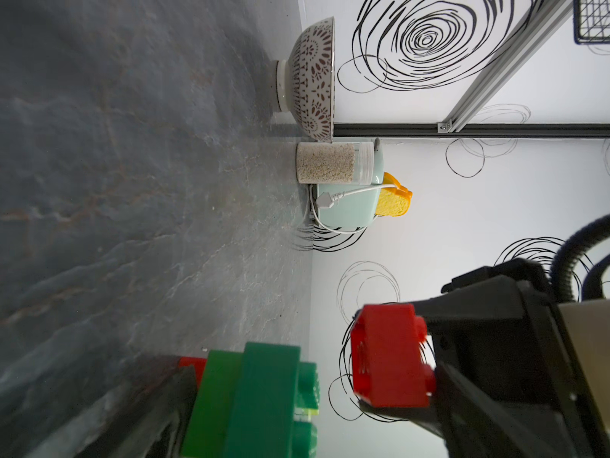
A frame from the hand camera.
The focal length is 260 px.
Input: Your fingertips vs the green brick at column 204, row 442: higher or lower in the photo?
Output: Higher.
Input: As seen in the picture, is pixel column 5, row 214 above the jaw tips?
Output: Yep.
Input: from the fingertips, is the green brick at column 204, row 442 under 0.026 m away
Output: Nope.
